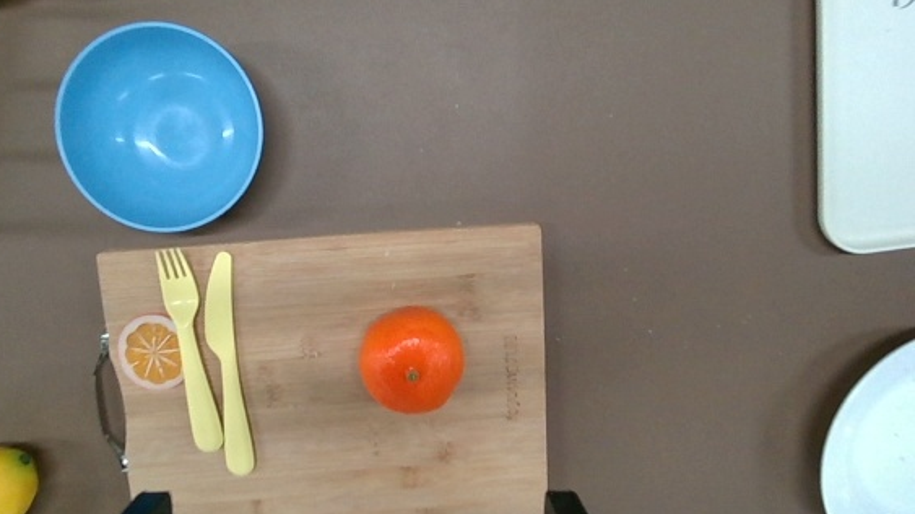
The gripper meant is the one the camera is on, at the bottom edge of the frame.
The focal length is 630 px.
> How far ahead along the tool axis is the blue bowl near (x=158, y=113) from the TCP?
295 mm
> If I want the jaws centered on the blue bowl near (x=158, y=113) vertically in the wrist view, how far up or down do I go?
up by 146 mm
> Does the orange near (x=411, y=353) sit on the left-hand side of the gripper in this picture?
no
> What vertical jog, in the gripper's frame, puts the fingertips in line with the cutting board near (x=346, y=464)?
down by 120 mm
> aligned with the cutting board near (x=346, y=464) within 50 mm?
no
